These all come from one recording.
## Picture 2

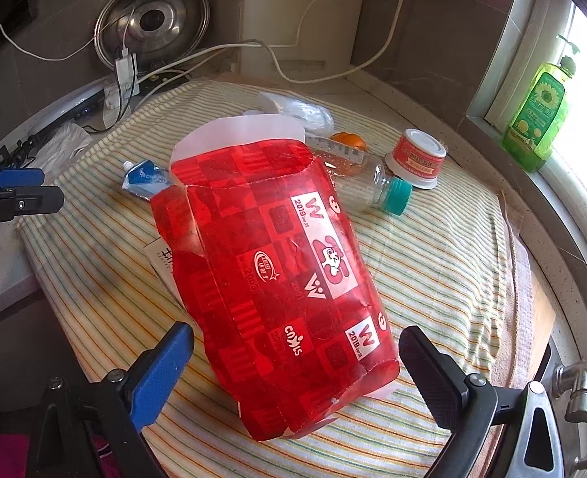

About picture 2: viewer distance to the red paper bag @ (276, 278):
11 centimetres
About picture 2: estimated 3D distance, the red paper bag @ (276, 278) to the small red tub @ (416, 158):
22 centimetres
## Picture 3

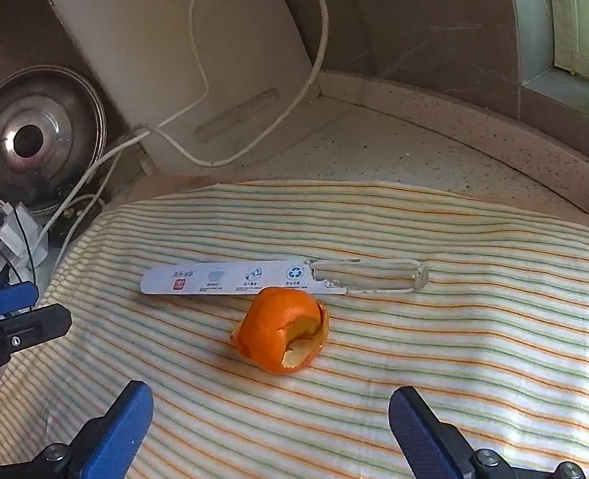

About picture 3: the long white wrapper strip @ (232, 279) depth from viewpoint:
24 centimetres
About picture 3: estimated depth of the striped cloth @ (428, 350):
17 centimetres
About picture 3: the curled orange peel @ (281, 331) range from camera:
17 centimetres
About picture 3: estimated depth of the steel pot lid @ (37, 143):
46 centimetres
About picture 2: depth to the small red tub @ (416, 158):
24 centimetres
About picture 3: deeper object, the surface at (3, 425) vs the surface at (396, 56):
The surface at (396, 56)
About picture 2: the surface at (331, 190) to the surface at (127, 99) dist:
45 centimetres
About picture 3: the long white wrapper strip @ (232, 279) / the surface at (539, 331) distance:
20 centimetres
